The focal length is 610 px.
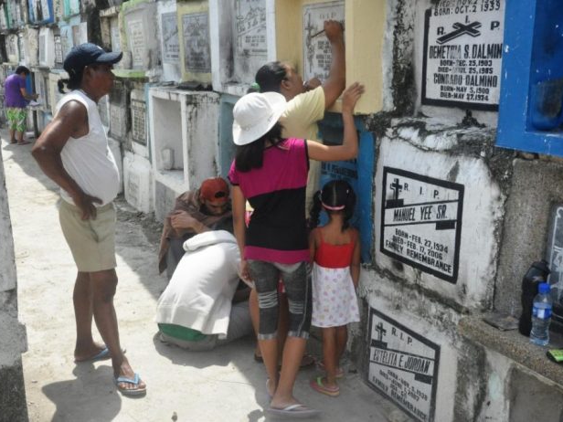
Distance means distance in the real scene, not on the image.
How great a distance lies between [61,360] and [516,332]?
9.19ft

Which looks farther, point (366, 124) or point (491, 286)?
point (366, 124)

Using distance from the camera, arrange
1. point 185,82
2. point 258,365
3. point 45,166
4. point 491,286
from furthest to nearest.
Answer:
point 185,82
point 258,365
point 45,166
point 491,286

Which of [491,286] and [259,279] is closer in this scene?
[491,286]

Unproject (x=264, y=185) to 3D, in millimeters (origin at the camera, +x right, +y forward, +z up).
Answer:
(-85, 3072, 127)

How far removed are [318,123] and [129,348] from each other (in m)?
1.95

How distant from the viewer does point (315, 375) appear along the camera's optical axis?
3722mm

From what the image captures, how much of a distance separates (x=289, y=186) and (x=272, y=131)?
29 centimetres

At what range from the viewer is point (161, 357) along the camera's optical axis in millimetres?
3949

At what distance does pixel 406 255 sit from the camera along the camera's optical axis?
10.5 feet

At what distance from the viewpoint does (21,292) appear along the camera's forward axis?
5.00m

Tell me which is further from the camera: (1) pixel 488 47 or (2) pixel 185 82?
(2) pixel 185 82

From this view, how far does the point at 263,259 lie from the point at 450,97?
4.12 feet

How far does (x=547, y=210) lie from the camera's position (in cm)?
237

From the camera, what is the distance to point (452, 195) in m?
2.81

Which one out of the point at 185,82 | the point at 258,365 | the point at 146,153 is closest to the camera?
the point at 258,365

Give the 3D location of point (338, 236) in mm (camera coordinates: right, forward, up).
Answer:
(314, 3352, -138)

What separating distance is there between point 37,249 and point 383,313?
4109mm

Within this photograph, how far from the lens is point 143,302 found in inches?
189

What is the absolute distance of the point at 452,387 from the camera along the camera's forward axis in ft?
9.59

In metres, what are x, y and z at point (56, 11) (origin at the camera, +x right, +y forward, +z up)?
(-4.23, 11.42, 3.75)

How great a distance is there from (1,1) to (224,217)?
15140 mm

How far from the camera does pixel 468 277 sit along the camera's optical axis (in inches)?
109
